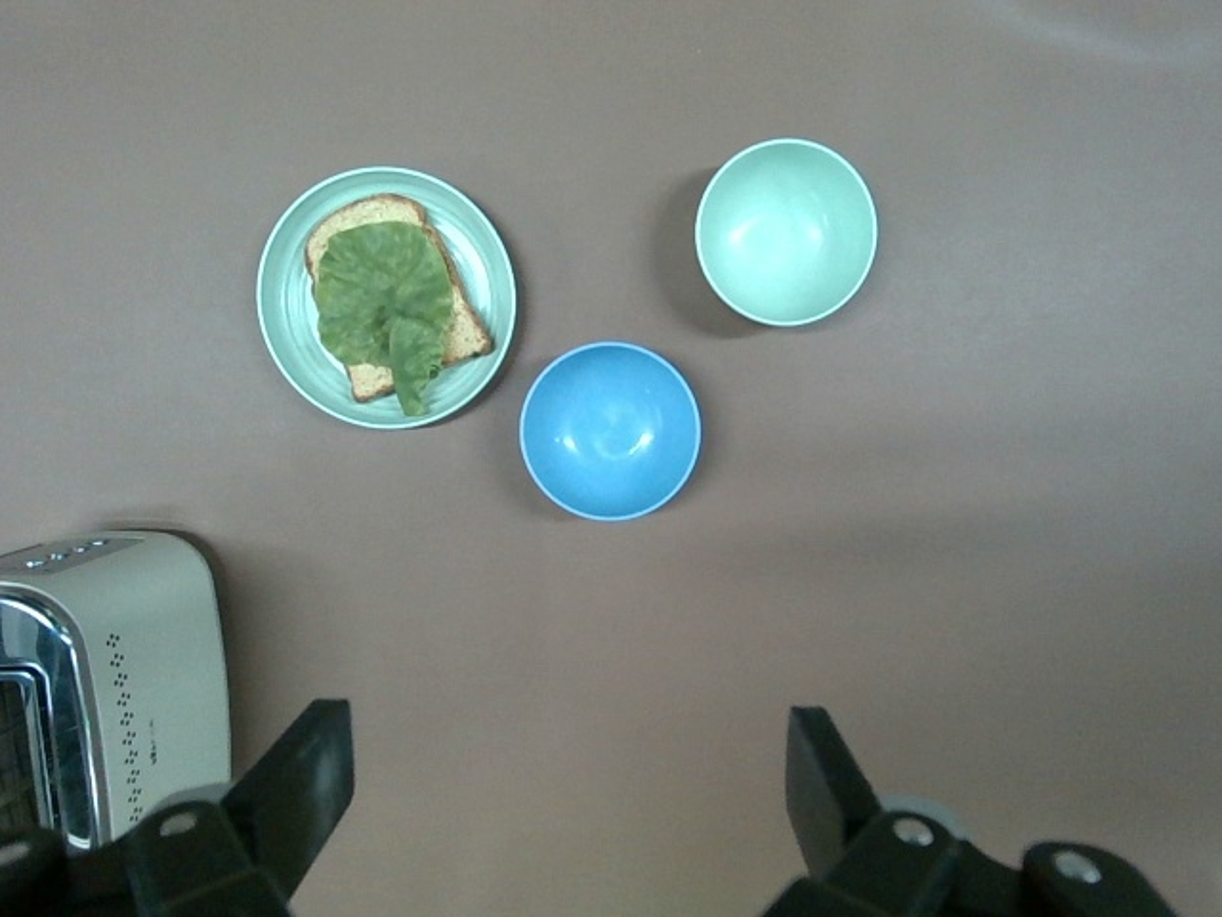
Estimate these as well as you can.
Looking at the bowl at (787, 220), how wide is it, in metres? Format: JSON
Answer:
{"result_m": 0.132}
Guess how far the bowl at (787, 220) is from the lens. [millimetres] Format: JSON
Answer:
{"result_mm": 586}
